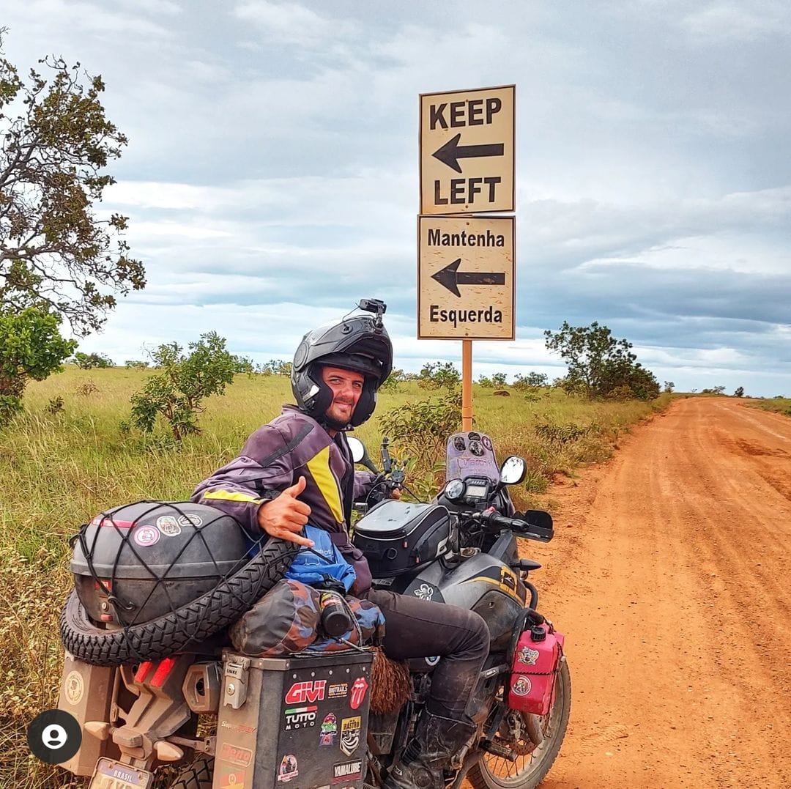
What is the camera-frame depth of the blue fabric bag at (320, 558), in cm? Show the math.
Edge pixels: (296, 554), (356, 578)
Actual size parallel to the image plane: about 20.1 cm
Size in pixels = sqrt((356 - 296)^2 + (578 - 554)^2) = 65 px
Focal length: about 810 px
Distance = focal length * actual size / size in pixels = 810 * 20.1 / 65 = 250.5 cm
